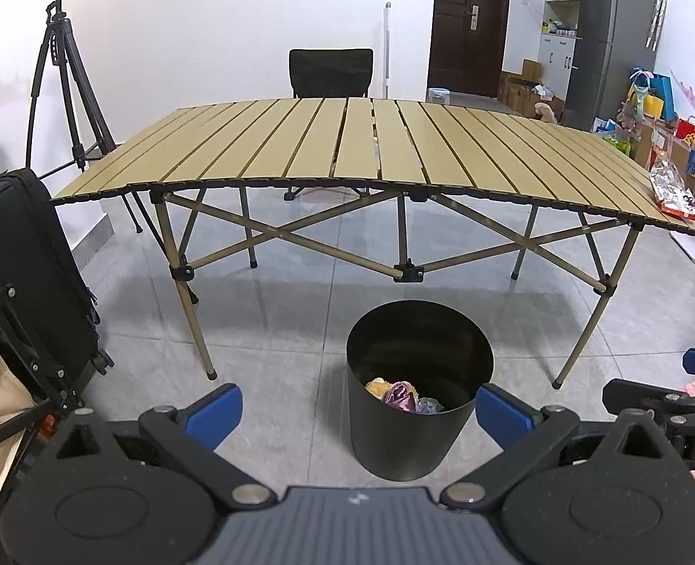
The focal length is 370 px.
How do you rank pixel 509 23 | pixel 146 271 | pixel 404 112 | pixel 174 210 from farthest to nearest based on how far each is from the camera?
pixel 509 23, pixel 174 210, pixel 146 271, pixel 404 112

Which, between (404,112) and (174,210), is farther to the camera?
(174,210)

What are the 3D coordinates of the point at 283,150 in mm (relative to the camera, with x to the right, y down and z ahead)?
(-96, -197, 518)

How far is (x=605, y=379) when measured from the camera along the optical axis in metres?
0.762

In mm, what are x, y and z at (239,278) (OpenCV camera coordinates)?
(-323, -13, 1067)

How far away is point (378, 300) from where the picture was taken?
997 millimetres

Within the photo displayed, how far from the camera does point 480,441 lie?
66.0 centimetres

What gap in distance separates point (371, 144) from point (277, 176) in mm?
175

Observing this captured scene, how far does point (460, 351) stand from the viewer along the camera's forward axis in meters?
0.589

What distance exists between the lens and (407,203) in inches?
56.74

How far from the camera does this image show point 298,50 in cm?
134.4

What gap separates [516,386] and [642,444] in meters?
0.790

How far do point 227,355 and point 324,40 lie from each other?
1716mm

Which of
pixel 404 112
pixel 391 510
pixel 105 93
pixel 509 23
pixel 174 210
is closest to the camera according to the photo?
pixel 391 510

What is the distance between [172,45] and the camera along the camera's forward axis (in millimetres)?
1651

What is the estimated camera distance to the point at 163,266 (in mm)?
1122

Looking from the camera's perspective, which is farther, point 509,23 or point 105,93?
point 509,23

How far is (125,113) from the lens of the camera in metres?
1.899

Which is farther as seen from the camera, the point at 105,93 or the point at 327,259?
the point at 105,93

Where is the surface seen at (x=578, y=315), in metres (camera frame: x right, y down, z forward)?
(0.695, 0.093, 0.946)

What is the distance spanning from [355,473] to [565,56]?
4.092m

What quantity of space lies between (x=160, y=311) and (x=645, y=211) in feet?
3.772

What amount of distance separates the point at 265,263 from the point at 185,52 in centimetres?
156.8
